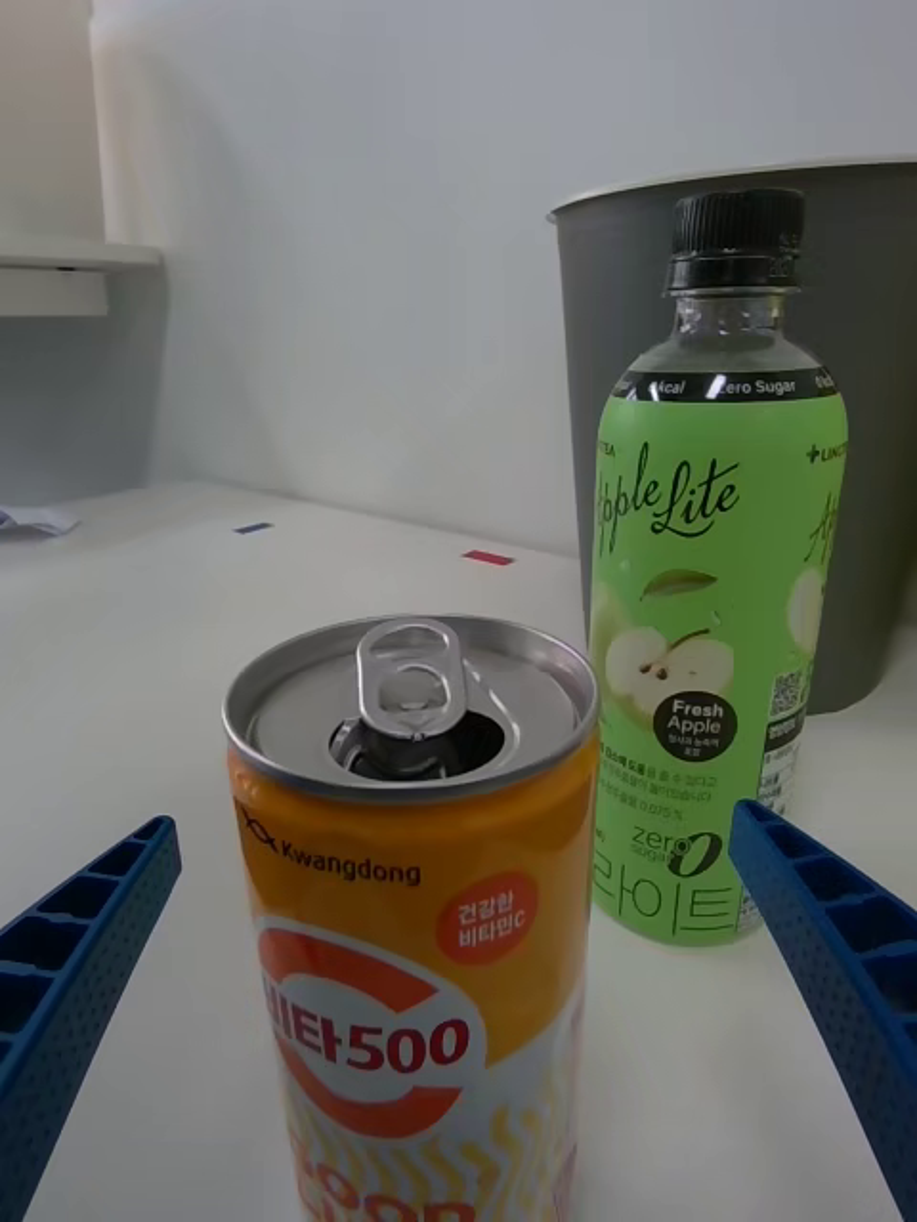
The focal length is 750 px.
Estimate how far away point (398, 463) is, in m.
0.711
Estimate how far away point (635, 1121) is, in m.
0.178
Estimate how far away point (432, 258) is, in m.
0.616
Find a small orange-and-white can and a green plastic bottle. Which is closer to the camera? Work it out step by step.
Small orange-and-white can: at (415, 927), depth ≈ 8.8 cm
Green plastic bottle: at (721, 611), depth ≈ 18.5 cm
Depths: 8.8 < 18.5
Closer: small orange-and-white can
